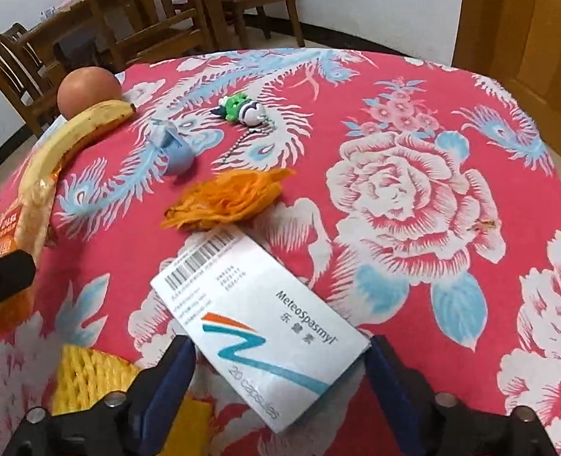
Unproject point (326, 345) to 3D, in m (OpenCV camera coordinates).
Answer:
(0.017, 0.043, 0.102)

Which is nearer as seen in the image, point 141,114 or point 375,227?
point 375,227

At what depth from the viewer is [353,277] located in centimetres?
13.8

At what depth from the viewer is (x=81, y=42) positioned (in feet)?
4.835

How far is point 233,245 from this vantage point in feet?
0.436

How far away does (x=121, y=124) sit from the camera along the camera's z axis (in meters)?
0.256

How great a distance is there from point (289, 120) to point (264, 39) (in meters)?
1.944

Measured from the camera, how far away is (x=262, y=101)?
9.36 inches

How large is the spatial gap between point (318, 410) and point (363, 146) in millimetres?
161

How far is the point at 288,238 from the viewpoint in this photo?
15.5 centimetres

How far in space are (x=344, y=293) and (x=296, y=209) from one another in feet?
0.182

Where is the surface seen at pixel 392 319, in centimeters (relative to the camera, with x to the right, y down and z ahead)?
(5.1, 4.0, 12.4)

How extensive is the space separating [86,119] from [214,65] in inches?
6.09

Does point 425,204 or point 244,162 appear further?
point 244,162

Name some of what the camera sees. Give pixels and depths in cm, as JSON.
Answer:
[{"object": "white medicine box", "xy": [259, 320], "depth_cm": 11.1}]

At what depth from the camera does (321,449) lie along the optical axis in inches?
3.72

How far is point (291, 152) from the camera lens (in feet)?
0.637

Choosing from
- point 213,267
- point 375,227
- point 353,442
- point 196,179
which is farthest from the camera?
point 196,179
